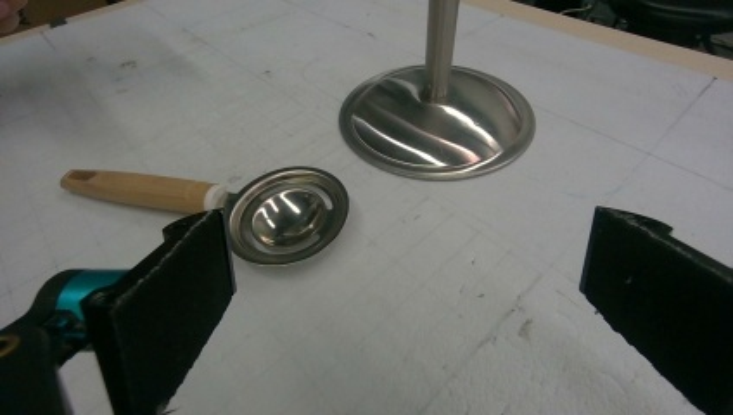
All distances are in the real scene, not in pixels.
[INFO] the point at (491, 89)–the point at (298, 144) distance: 0.16 m
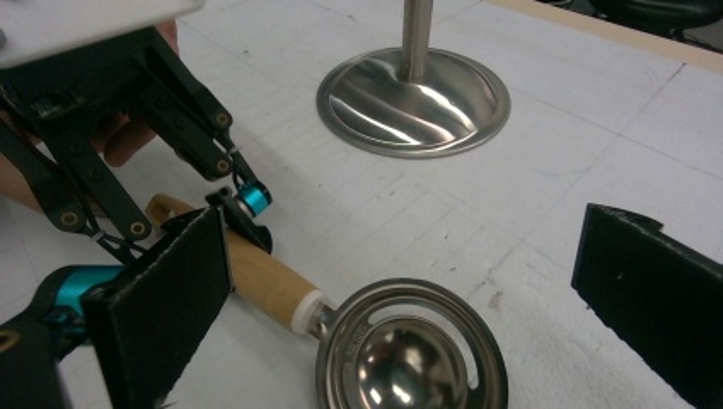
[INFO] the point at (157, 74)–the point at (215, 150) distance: 0.04 m
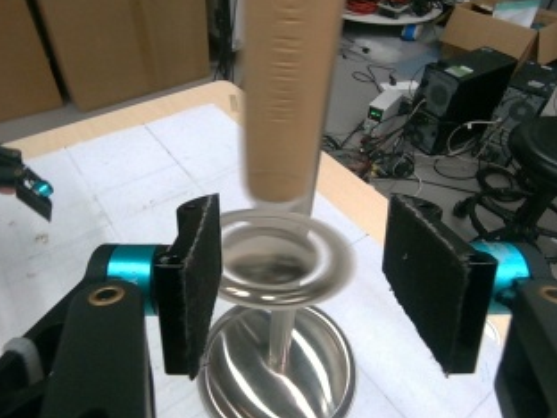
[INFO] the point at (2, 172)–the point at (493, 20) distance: 2.53 m
